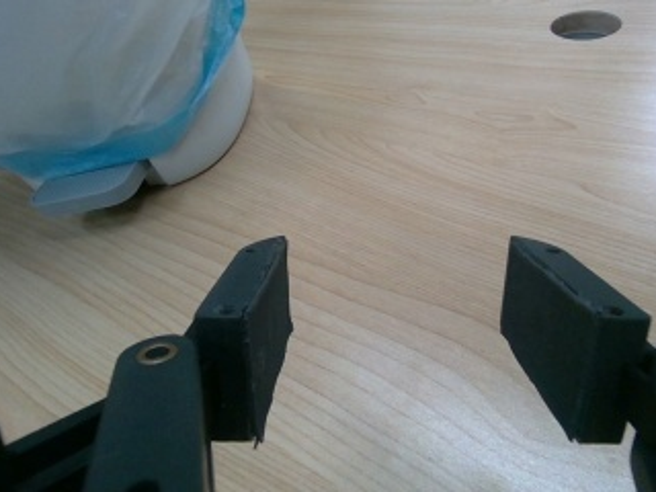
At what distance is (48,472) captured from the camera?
6.3cm

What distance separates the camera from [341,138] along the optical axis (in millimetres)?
302

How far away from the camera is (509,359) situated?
6.82 inches

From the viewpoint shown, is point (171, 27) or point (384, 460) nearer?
point (384, 460)

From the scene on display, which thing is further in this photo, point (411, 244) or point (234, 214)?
point (234, 214)

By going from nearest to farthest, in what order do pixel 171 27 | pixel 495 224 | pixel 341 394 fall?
pixel 341 394 → pixel 495 224 → pixel 171 27

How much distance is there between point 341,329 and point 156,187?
0.606 feet

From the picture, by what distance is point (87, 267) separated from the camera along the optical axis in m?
0.275

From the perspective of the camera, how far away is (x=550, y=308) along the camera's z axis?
0.081 meters

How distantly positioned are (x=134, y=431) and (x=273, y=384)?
0.117ft

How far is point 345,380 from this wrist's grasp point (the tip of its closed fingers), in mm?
90

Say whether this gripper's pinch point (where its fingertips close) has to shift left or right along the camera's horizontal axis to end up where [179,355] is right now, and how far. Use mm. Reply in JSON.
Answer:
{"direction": "left", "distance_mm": 39}

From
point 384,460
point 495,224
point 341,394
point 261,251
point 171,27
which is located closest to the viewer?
point 261,251

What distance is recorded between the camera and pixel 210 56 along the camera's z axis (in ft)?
0.907

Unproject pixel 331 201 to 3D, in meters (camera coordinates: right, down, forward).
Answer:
(0.002, -0.026, 0.261)

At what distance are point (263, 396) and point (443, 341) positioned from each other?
0.400 feet

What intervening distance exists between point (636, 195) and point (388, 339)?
0.472ft

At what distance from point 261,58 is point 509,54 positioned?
0.222 meters

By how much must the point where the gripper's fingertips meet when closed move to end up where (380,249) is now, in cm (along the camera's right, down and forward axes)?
(1.1, -0.5, 11.7)

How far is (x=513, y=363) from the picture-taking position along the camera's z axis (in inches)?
6.76

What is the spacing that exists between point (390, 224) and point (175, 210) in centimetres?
14.2

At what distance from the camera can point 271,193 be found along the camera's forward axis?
0.281 m

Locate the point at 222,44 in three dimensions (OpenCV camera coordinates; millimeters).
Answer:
(-65, -126, 282)

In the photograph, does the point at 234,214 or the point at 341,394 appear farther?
the point at 234,214

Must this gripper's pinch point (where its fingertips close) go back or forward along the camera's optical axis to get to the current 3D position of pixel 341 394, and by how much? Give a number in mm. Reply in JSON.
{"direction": "forward", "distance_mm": 70}

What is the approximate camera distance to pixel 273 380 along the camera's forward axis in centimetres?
8.8

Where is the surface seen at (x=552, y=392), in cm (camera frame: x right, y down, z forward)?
(4.2, 2.8, 8.1)
